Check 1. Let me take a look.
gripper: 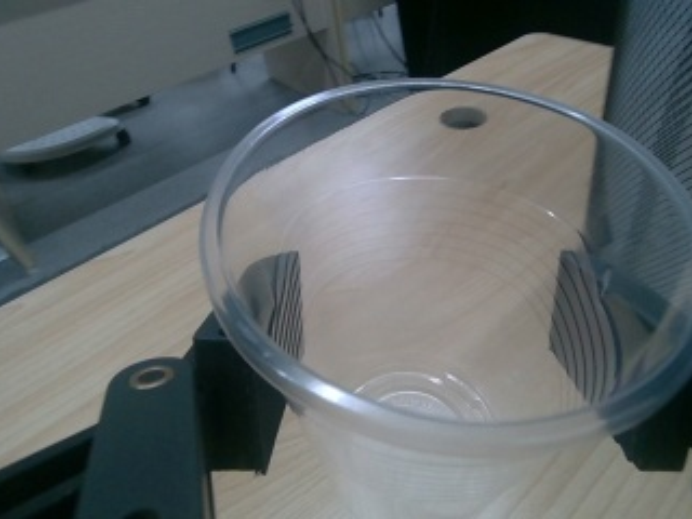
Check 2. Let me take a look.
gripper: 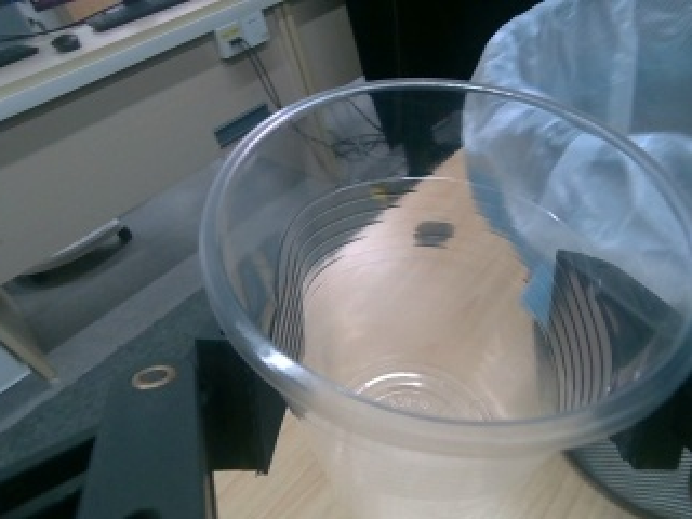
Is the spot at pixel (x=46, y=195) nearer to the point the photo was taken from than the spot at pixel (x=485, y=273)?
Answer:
No.
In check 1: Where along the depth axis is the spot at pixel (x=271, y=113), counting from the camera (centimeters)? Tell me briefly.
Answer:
About 189 centimeters.
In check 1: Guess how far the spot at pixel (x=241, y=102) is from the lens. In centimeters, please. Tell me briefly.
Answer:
It's 199 centimeters away.
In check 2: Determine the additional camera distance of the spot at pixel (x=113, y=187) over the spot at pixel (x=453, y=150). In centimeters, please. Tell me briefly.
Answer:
Around 124 centimeters, I think.
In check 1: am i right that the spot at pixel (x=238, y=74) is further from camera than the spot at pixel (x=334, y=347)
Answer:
Yes.
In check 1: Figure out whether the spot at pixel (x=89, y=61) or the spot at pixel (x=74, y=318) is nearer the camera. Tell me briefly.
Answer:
The spot at pixel (x=74, y=318), it seems.
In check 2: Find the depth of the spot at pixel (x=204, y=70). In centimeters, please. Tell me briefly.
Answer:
The depth is 142 centimeters.
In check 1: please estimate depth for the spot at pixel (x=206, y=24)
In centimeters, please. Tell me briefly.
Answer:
Somewhere near 136 centimeters.
